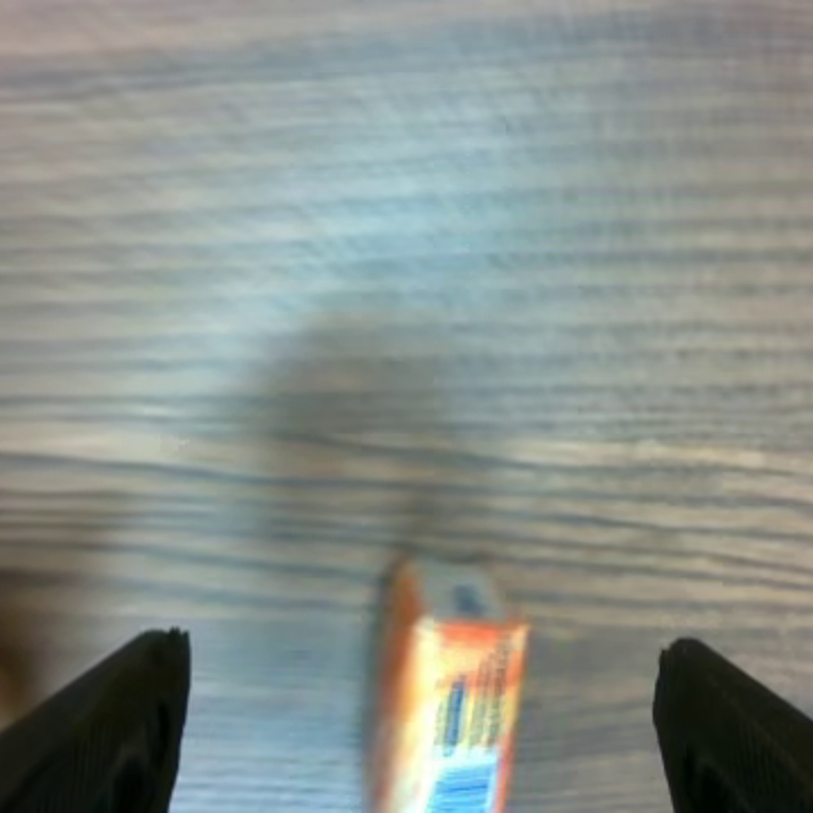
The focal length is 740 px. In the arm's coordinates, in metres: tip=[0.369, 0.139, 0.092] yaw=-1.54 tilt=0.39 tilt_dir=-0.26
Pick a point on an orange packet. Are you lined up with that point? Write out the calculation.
Orange packet: at (457, 633)
Spot straight below the gripper: (384, 511)
Offset right in the image ≈ 0.012 m
Offset up in the image ≈ -0.013 m
Image right, in the arm's axes = (cos(yaw), sin(yaw)) = (cos(-1.54), sin(-1.54)) = (0.031, -1.000)
Image up, in the arm's axes = (-sin(yaw), cos(yaw)) = (1.000, 0.031)
Move = offset right × image right + offset up × image up = 0.012 × (0.031, -1.000) + (-0.013) × (1.000, 0.031) = (-0.013, -0.012) m
Goal = tip + move = (0.369, 0.139) + (-0.013, -0.012) = (0.356, 0.127) m
Length of the move = √((-0.013)² + (-0.012)²) = 0.018 m
Lined up (within 0.02 m)? 0.018 < 0.02, so yes
